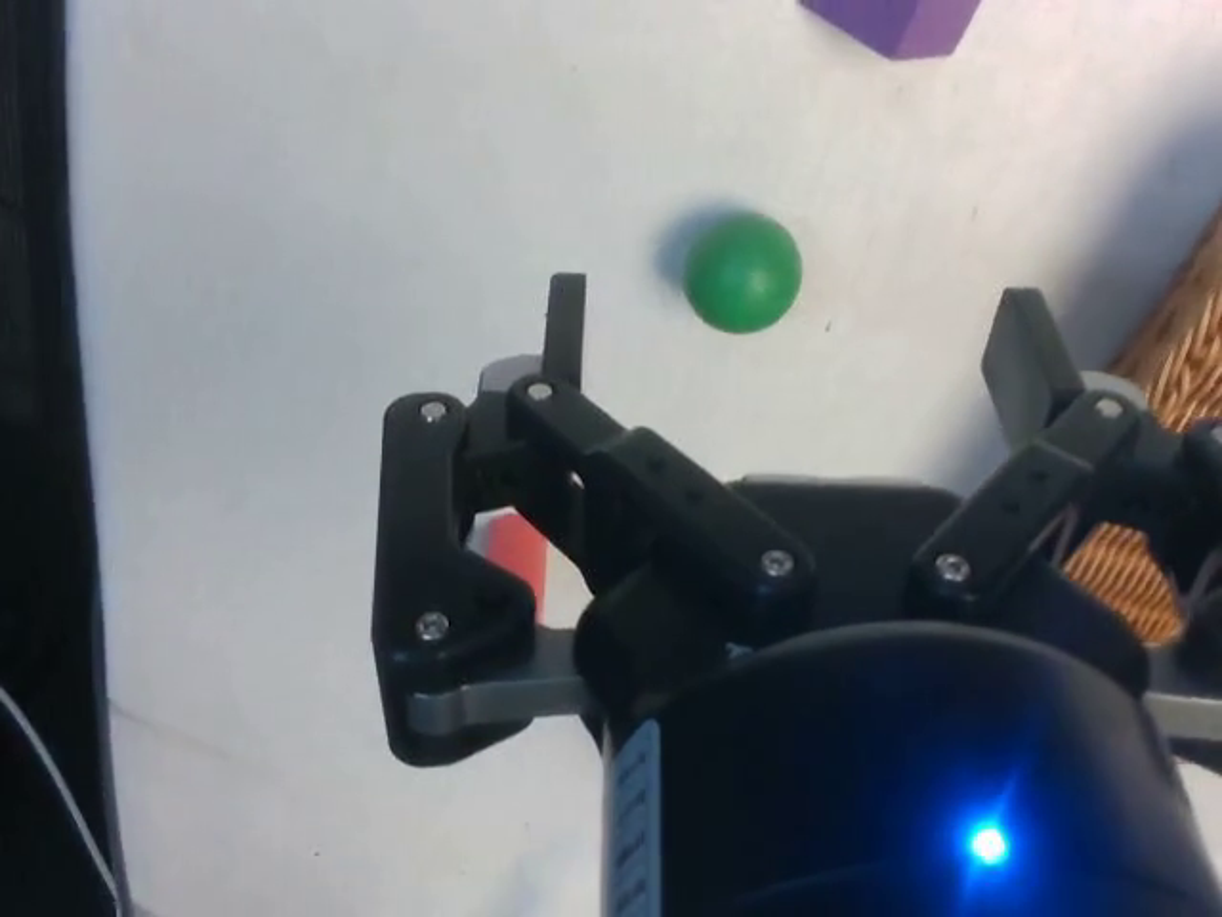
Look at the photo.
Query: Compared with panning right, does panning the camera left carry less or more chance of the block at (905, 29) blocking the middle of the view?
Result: less
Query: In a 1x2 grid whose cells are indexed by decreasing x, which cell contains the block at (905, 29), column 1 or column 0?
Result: column 0
